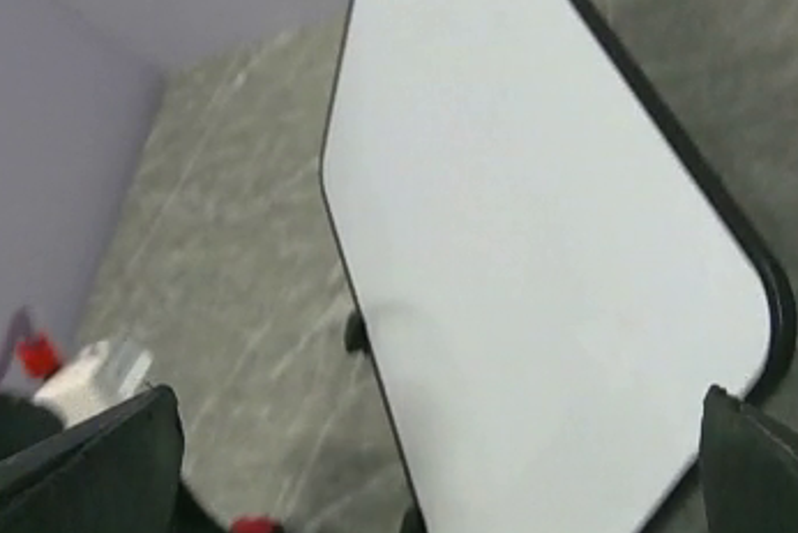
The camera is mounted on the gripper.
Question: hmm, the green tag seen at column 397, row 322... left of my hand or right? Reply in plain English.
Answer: This image doesn't seem to have a green tag in it.

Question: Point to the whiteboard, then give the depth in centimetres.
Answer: column 517, row 238, 38 centimetres

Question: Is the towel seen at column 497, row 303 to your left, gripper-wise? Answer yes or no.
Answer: I don't see the towel anywhere in the frame.

